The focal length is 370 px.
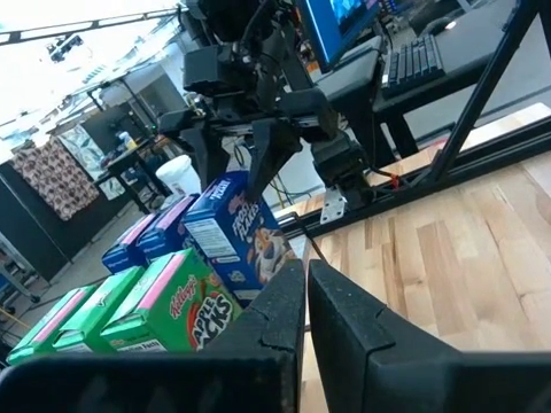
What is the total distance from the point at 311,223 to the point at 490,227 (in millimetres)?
341

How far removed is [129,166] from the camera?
4.316 meters

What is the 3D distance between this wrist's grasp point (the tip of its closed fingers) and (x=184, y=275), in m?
0.160

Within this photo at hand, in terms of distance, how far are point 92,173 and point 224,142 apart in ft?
19.428

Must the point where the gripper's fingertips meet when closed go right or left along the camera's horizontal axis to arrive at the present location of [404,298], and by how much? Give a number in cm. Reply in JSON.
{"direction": "right", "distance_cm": 15.9}

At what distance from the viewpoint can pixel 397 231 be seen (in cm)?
61.0

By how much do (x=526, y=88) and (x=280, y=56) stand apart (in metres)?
2.450

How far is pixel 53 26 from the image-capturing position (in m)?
3.651

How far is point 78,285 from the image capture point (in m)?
4.253

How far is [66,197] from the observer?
17.774ft

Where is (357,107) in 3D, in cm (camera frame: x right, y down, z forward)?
(21.8, -26.4, 99.2)

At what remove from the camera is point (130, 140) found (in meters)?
4.455

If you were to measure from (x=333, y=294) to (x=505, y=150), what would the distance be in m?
0.649

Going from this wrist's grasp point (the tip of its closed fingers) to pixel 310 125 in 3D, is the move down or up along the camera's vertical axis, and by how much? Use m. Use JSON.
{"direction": "up", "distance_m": 0.097}

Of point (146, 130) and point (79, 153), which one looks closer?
point (146, 130)

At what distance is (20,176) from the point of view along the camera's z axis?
5037 millimetres

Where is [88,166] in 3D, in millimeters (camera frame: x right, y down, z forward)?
(-2818, -597, 5566)

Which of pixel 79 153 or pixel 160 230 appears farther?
pixel 79 153

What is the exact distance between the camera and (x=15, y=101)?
15.724ft

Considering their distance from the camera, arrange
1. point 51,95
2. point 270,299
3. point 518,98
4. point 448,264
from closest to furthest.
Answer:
point 270,299 → point 448,264 → point 518,98 → point 51,95

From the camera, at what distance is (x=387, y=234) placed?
2.024 ft

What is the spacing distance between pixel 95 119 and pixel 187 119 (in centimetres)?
445.0

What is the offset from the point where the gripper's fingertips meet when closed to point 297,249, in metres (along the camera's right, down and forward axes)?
(0.017, 0.029, 0.319)

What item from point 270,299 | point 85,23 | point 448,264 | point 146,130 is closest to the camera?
point 270,299

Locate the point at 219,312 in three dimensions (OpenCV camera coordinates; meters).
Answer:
(-0.040, 0.077, 0.268)

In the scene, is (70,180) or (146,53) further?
(70,180)

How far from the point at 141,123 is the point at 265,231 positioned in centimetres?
472.3
